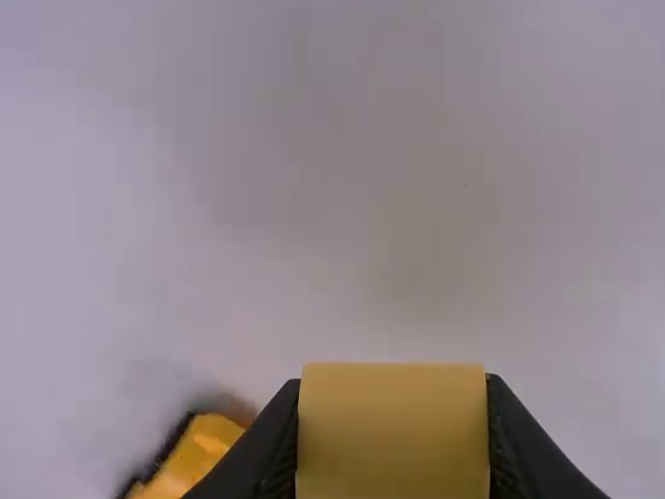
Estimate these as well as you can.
gripper tip distance to the yellow block @ (394, 436)	1.8 cm
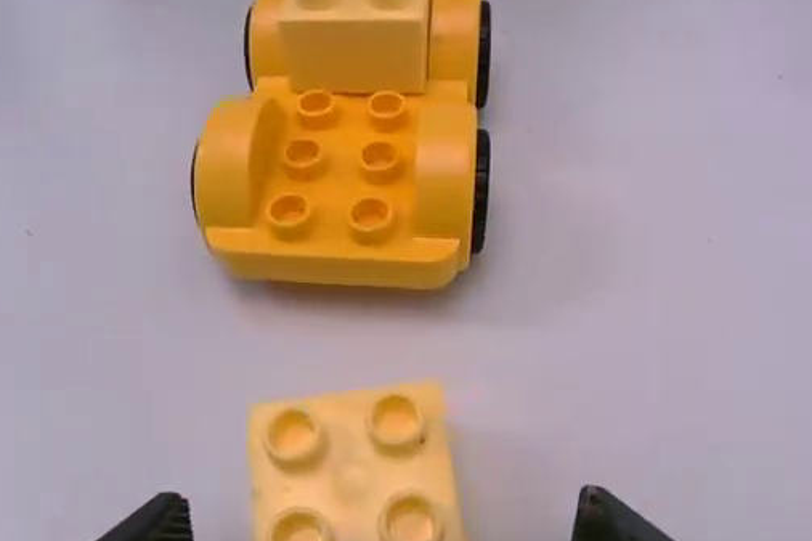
gripper tip distance to the pale block @ (355, 37)	10.0 cm
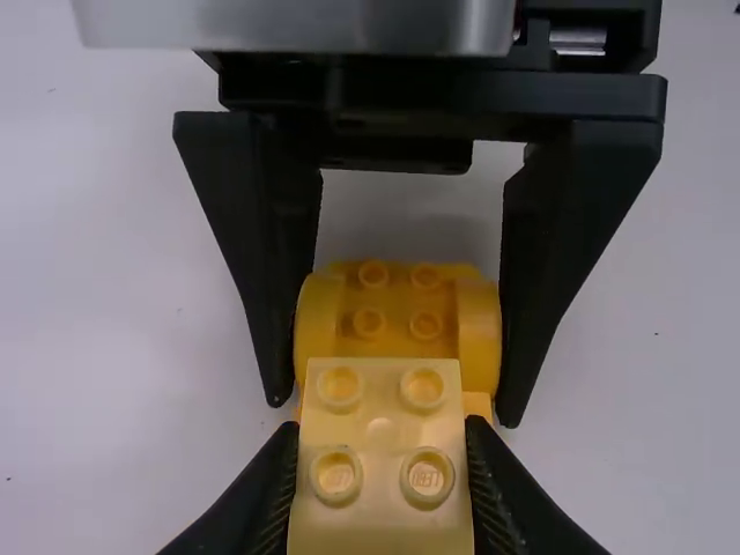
gripper tip distance to the pale yellow four-stud block @ (380, 457)	0.3 cm
